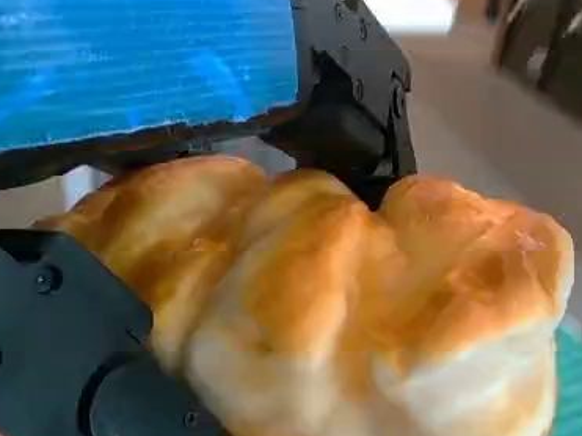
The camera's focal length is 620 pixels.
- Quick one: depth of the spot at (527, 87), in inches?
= 118.5
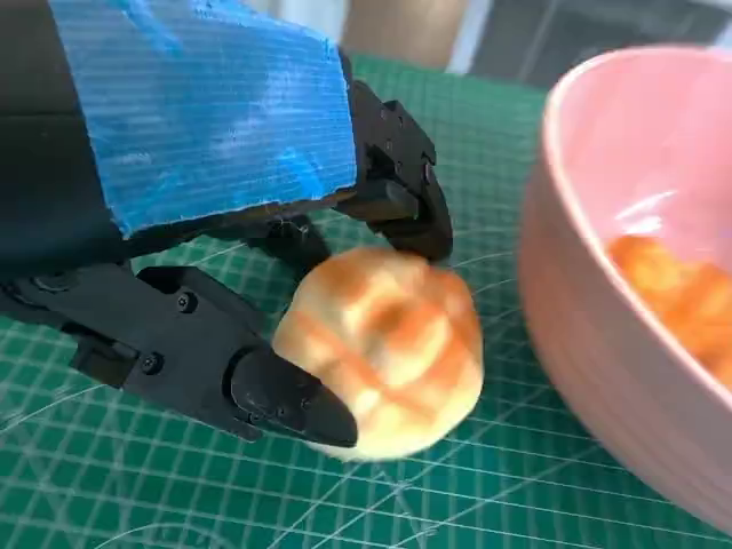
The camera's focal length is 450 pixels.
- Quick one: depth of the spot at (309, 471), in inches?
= 6.1
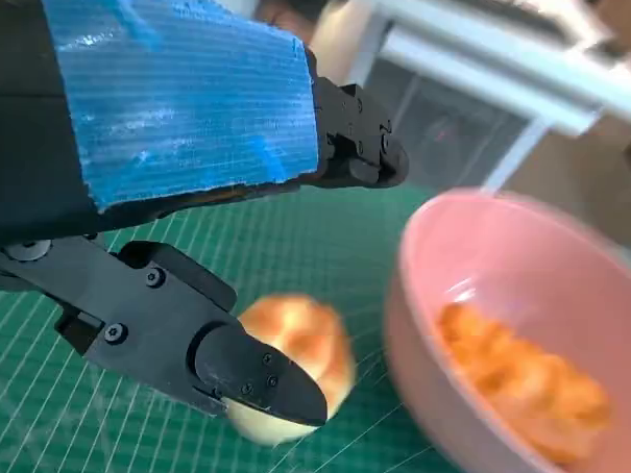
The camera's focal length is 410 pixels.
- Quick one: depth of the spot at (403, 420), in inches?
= 9.8
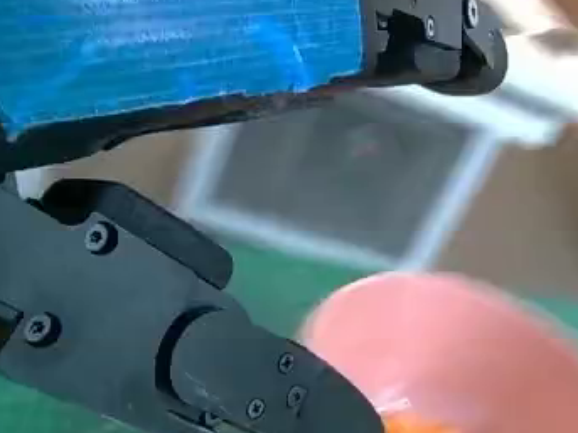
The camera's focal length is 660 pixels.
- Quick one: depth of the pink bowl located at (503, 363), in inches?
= 15.9
